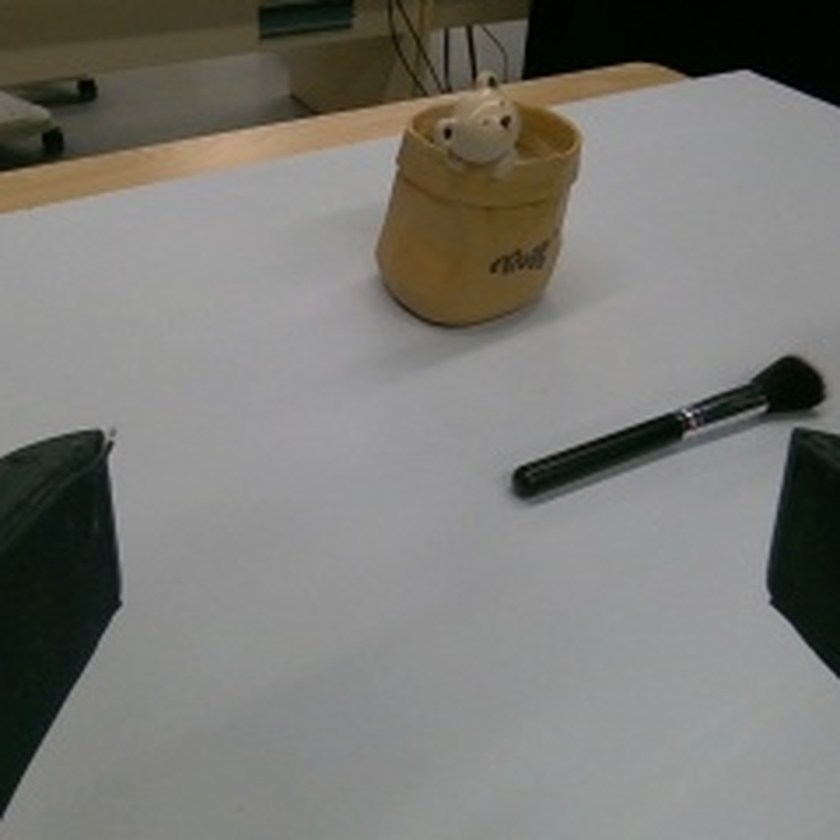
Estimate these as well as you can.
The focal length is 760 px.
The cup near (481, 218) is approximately 7.5 centimeters in width.
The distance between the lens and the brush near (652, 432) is 28.7 centimeters.
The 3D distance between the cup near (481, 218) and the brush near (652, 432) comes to 10.9 centimeters.
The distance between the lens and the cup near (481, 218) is 31.0 centimeters.
